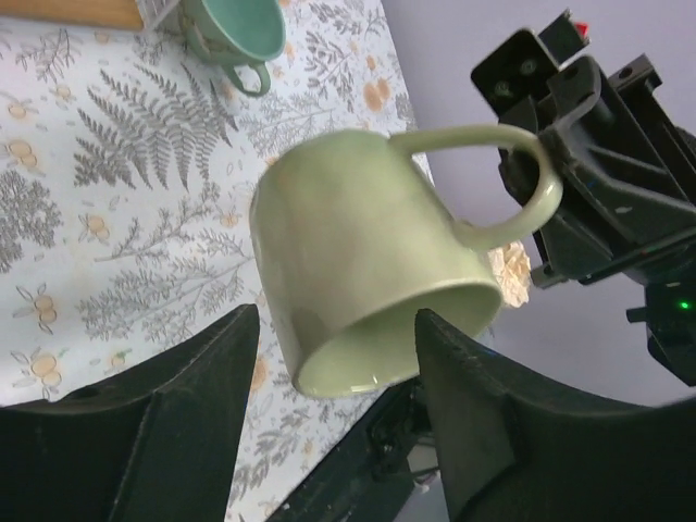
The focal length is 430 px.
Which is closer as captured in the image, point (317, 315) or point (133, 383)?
point (133, 383)

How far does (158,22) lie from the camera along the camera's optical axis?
0.310 m

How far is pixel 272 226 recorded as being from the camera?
16.2cm

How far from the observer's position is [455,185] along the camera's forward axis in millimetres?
704

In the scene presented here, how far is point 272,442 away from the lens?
371 millimetres

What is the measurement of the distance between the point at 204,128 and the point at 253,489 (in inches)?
12.06

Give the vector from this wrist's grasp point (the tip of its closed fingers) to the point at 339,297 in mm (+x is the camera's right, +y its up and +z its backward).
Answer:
(1, 8, 12)

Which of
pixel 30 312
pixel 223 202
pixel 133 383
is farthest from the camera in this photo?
pixel 223 202

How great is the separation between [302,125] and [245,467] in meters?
0.339

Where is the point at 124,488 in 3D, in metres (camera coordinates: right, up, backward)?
(-0.031, -0.032, -0.061)

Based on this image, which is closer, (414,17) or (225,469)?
(225,469)

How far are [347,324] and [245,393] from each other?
0.037m

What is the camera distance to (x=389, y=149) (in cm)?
17.1

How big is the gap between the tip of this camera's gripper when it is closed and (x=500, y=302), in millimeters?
62

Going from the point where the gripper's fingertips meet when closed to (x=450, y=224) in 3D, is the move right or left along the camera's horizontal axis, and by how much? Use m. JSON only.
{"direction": "right", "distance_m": 0.041}

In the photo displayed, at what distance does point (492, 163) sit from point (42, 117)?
58.3cm

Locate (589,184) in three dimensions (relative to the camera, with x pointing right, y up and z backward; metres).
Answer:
(0.080, 0.026, -0.135)

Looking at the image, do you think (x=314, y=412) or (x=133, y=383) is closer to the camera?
(x=133, y=383)

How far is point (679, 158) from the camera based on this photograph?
6.79 inches

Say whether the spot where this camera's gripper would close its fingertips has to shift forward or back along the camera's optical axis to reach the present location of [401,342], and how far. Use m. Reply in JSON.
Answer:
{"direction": "forward", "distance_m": 0.038}

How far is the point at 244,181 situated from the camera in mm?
389

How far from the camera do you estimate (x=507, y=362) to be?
94 millimetres

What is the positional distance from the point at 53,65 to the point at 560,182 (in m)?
0.315

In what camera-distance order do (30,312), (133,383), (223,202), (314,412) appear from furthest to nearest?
(314,412), (223,202), (30,312), (133,383)

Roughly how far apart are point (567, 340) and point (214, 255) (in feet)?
2.000

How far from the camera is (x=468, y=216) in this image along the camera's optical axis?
70.9 centimetres

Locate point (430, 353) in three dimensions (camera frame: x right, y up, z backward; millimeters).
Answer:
(26, -25, -122)
